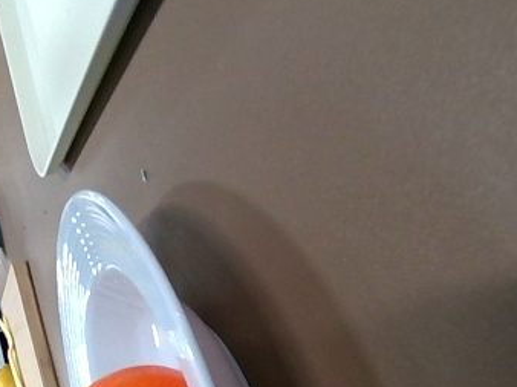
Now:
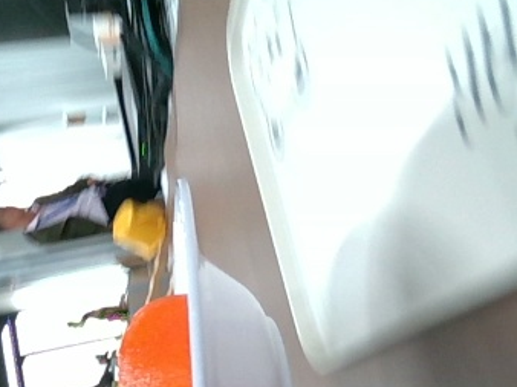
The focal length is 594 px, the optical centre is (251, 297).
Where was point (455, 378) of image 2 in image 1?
[126, 137]
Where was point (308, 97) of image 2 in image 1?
out of view
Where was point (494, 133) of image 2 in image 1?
out of view
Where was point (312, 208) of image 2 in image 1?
out of view
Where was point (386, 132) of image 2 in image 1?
out of view
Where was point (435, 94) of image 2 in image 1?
out of view
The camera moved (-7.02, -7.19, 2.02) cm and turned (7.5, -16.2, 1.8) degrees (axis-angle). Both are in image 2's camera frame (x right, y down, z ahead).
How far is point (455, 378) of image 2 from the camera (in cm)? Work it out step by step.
In image 1: (126, 137)
Lens distortion: small
With the camera's turn undone = (126, 137) rotated by (-7.5, 16.2, -1.8) degrees = (293, 222)
Parallax in x = 293 - 455 = -162 px
Pixels from centre = 293 - 251 = 42 px
Depth = (focal length * move right - pixels from centre * move ahead) / parallax = (594 * (-7.02) - 42 * 2.02) / (-162) = (-4169.88 - 84.84) / (-162) = -4254.72 / (-162) = 26.3 cm
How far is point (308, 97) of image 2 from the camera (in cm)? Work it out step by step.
In image 1: out of view, so can't triangulate
Depth by eye: about 35.1 cm
